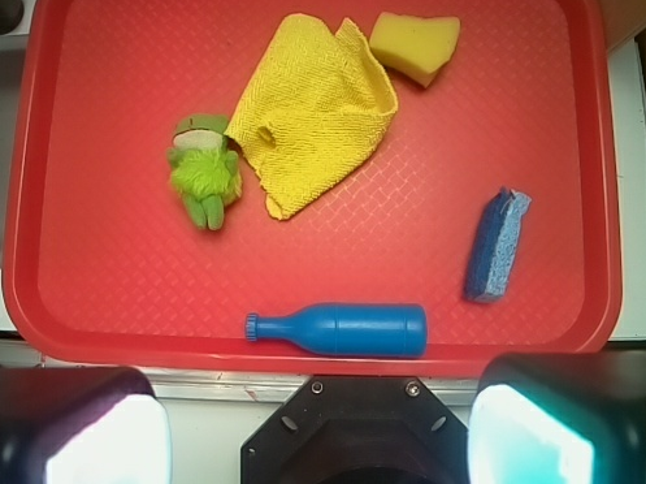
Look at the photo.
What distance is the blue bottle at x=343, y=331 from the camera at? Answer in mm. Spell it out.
two hundred sixty-four millimetres
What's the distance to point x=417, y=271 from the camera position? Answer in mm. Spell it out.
two hundred ninety-four millimetres
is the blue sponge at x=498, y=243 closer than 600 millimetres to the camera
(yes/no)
yes
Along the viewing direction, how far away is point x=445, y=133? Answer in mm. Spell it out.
three hundred six millimetres
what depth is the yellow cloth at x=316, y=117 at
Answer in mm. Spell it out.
two hundred ninety-four millimetres
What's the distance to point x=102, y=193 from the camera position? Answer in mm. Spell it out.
three hundred one millimetres
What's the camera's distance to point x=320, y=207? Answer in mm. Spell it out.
two hundred ninety-nine millimetres
